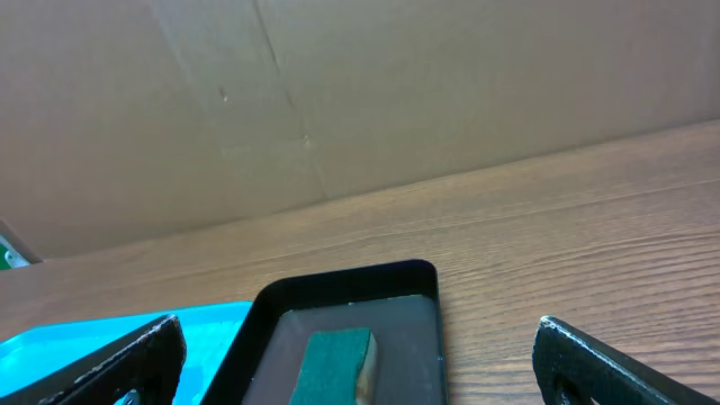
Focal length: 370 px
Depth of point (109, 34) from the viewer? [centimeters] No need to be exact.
around 55 cm
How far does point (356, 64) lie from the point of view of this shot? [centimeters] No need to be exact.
around 55 cm
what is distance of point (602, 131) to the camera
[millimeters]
around 566 mm
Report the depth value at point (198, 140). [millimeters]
around 630 mm
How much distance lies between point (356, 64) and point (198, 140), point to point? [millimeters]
around 302 mm
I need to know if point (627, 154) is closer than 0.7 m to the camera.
yes
